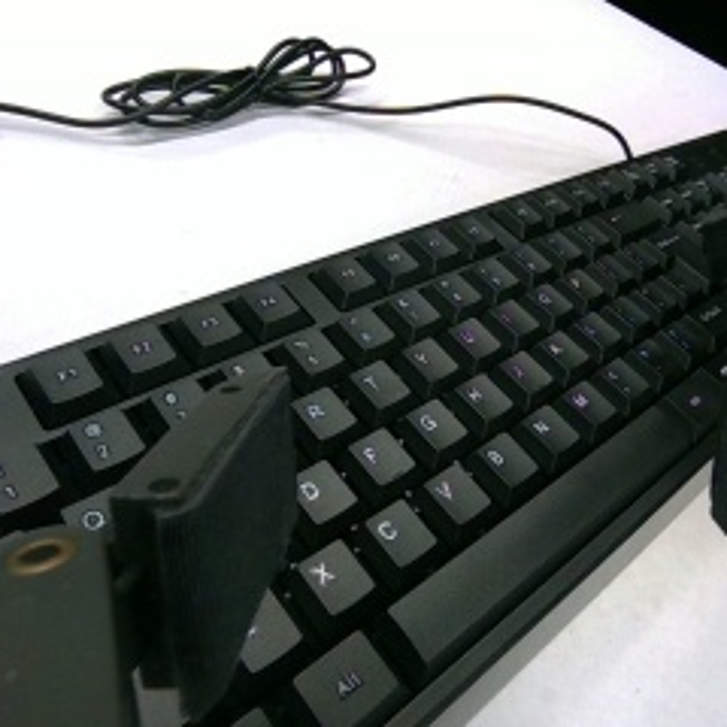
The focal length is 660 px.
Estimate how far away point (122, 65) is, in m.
0.307
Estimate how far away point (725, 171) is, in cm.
34.0
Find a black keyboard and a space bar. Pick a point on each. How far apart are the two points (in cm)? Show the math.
Black keyboard: at (510, 343), depth ≈ 21.0 cm
Space bar: at (461, 601), depth ≈ 14.8 cm
Offset across the image ≈ 6.2 cm
Depth offset = 21.0 - 14.8 = 6.2 cm
Distance = sqrt(offset across the image^2 + depth offset^2) = sqrt(6.2^2 + 6.2^2) = 8.8 cm
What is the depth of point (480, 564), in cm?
15.5
